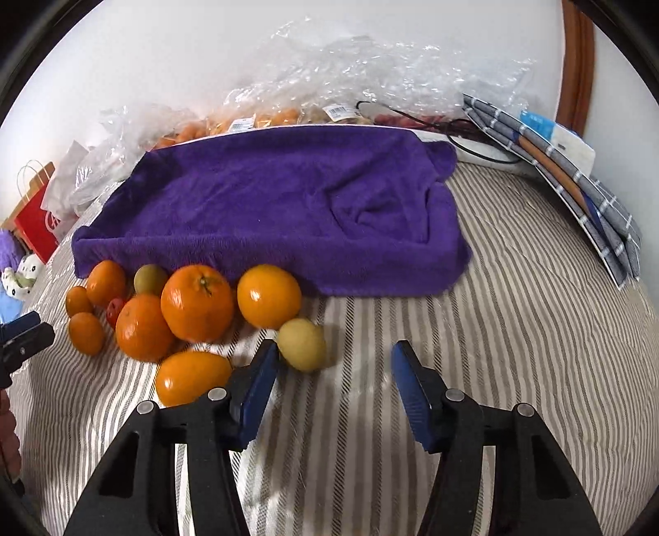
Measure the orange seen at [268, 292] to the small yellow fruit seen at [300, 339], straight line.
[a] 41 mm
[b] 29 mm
b
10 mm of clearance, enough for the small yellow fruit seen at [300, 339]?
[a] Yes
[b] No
b
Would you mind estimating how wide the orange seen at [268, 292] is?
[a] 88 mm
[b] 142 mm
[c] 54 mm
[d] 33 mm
d
